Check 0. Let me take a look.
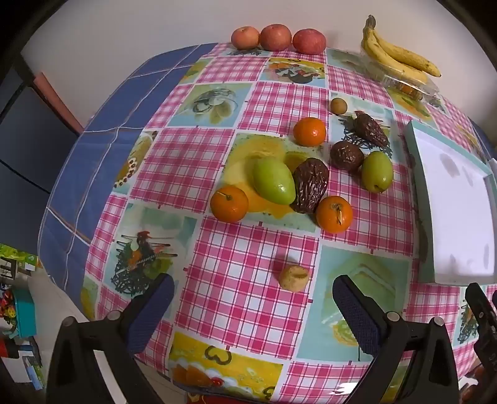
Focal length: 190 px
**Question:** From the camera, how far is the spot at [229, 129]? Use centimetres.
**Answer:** Around 23.5 cm.

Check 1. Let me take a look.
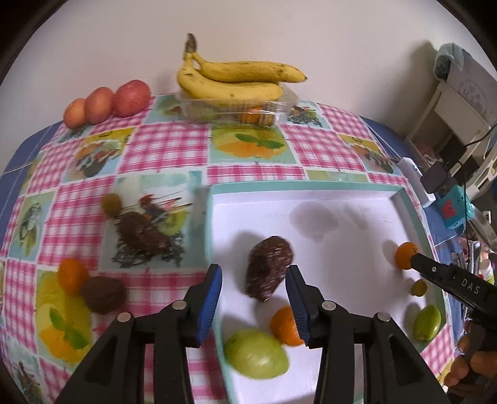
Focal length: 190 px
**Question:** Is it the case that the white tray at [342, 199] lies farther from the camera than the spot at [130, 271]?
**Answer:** Yes.

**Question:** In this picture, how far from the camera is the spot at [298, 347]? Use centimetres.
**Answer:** Around 13.8 cm.

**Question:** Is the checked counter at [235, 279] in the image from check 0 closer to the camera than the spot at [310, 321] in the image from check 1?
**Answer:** No.

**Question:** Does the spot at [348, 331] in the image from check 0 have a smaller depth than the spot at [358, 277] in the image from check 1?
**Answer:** Yes.

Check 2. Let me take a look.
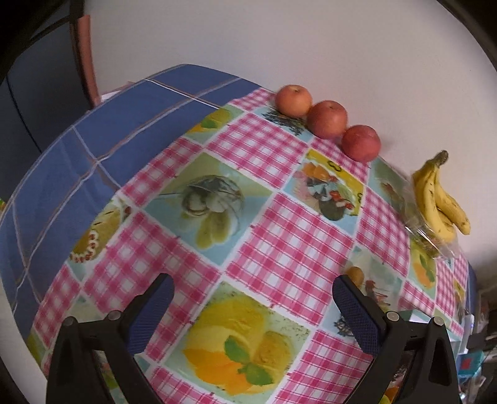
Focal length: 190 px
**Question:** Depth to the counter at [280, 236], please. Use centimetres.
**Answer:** Around 21.7 cm.

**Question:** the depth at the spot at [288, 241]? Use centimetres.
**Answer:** Around 21.6 cm.

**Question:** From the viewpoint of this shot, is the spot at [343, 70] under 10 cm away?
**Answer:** No.

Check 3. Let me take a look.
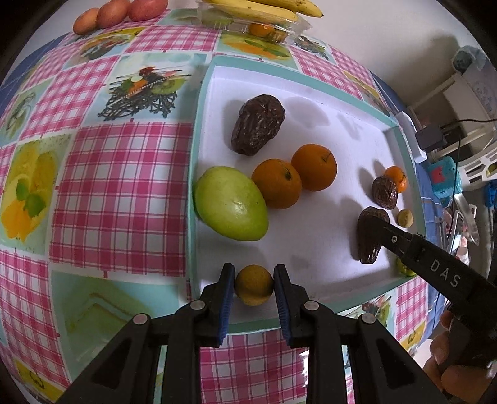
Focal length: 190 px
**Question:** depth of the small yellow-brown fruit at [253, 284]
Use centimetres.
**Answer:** Around 11.0 cm.

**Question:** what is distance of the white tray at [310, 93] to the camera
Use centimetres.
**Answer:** Around 18.5 cm.

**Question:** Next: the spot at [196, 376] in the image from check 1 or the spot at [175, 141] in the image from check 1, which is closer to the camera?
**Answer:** The spot at [196, 376] in the image from check 1.

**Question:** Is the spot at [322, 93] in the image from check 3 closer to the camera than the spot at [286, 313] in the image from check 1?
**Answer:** No.

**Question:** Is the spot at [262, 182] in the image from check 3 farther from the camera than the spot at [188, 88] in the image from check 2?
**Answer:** No.

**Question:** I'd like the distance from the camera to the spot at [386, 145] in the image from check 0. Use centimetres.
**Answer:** Around 19.6 cm.

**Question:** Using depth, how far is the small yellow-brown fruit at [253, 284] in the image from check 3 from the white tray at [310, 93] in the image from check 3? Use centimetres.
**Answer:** Around 21.6 cm.

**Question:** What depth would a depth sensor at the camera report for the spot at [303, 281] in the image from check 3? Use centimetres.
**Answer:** Around 14.3 cm.

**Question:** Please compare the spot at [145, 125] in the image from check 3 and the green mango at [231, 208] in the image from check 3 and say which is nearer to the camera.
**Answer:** The green mango at [231, 208] in the image from check 3.

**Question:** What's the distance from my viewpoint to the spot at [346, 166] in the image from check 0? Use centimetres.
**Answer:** Around 18.3 cm.

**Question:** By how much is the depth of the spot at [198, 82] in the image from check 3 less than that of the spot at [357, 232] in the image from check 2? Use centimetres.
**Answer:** 8.1 cm.

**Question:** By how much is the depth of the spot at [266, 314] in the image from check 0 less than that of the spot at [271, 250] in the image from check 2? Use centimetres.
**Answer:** 4.8 cm.

